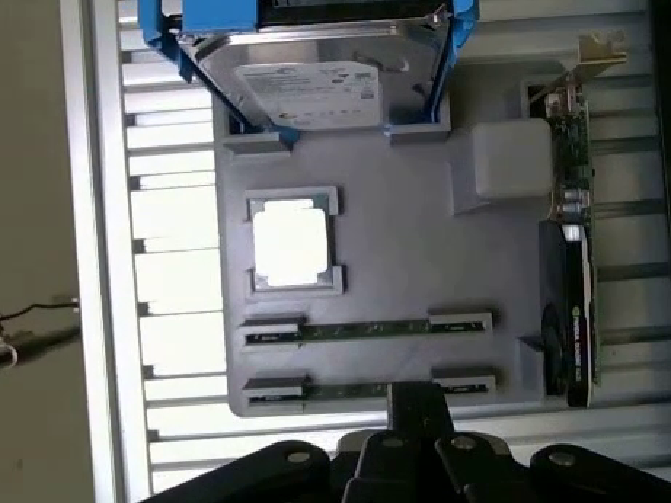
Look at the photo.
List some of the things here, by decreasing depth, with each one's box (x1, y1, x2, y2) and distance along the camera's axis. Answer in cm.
1. gray plastic tray: [217, 74, 549, 414], 34.7 cm
2. white plastic block: [451, 119, 553, 214], 20.9 cm

